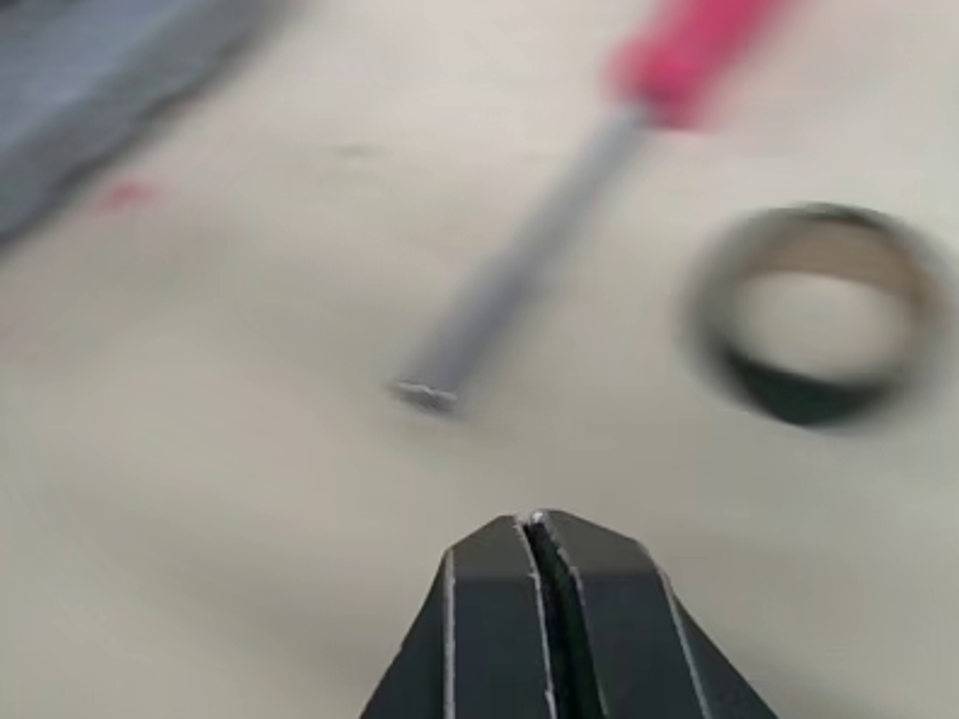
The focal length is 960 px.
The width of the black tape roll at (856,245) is 46 mm.
